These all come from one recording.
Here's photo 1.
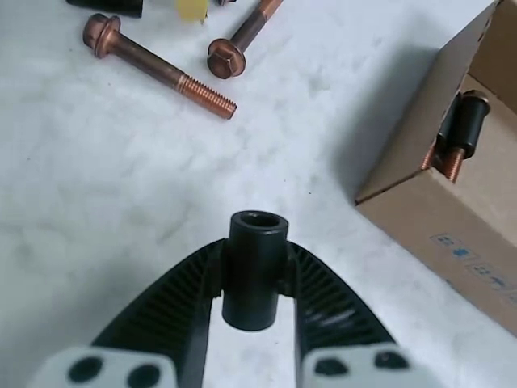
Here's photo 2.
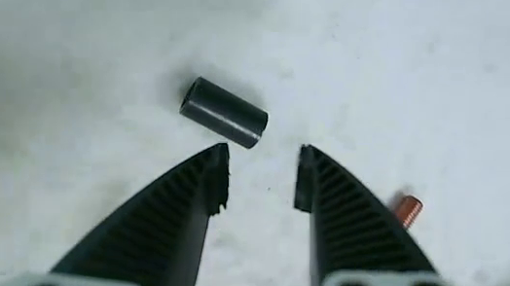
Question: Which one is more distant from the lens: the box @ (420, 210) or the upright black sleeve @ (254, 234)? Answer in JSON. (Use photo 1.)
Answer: {"result": "box"}

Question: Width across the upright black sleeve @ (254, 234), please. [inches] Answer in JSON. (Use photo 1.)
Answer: {"result_in": 0.8}

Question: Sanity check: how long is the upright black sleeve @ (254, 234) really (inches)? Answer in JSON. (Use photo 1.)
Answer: {"result_in": 1.6}

